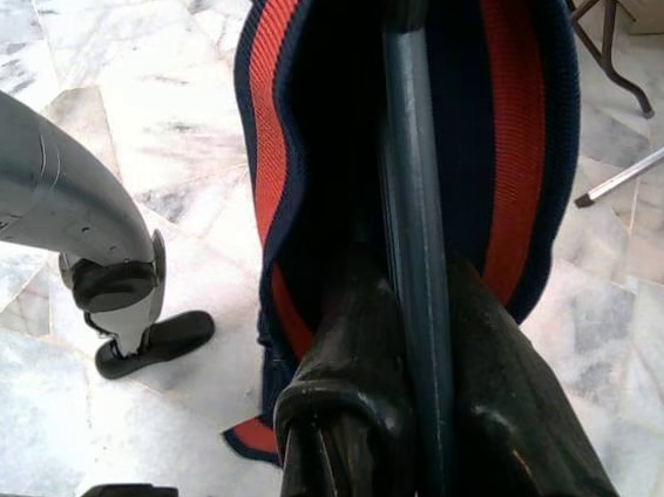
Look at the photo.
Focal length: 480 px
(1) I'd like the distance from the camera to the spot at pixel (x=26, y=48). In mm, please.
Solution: It's 1159 mm away.
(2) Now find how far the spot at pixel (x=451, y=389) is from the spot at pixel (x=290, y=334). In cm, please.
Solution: Around 4.2 cm, point to point.
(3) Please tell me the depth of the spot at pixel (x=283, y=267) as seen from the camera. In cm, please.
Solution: Around 9.3 cm.
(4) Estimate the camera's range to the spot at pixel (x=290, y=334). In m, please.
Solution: 0.096 m from the camera.
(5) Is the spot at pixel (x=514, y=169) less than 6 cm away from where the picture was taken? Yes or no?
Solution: no
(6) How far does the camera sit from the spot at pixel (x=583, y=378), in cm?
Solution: Looks like 84.1 cm.
